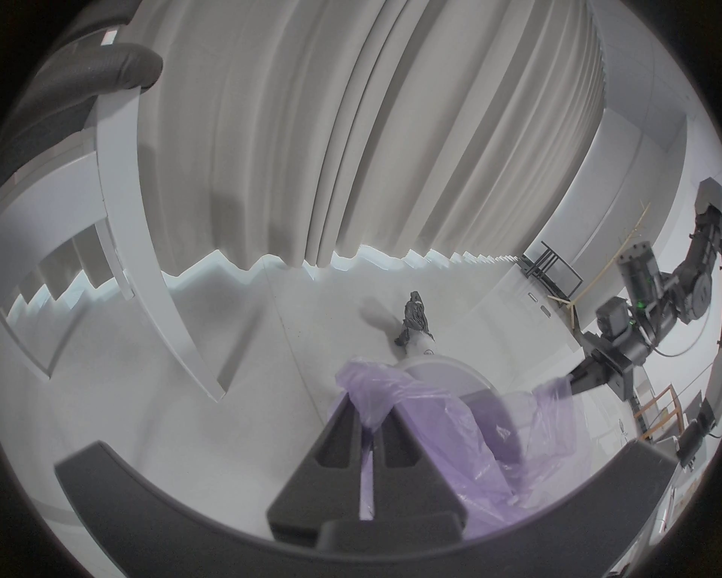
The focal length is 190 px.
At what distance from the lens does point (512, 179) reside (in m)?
0.845

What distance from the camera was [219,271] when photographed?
19.19 inches

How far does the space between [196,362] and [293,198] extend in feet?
1.324

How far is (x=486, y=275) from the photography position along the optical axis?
1.225 m

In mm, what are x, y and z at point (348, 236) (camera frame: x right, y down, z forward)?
(-45, -181, 645)

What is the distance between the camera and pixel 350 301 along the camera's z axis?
1.948 ft

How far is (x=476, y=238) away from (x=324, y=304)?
1156mm

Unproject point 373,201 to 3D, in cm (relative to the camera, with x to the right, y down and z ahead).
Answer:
(3.9, -27.6, 57.6)

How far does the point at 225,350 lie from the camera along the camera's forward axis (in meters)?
0.352

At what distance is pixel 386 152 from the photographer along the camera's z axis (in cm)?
46.9

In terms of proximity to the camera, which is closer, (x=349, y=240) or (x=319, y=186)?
(x=319, y=186)

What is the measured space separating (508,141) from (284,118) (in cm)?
94.3

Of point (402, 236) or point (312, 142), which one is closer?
point (312, 142)

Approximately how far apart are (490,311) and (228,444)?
110.9cm

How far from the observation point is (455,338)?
63.5cm

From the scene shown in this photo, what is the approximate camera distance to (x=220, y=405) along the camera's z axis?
0.900ft

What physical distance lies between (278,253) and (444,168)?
0.618 m

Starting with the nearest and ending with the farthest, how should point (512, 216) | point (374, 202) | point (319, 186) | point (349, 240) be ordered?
point (319, 186), point (374, 202), point (349, 240), point (512, 216)

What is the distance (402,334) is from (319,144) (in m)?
0.510

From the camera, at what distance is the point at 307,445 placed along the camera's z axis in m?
0.285

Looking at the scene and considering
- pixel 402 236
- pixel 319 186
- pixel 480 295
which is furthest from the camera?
pixel 480 295

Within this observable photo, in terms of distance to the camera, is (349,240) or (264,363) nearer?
(264,363)

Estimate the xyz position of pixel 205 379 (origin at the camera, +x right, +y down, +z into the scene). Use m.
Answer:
(-0.227, 0.130, 0.222)
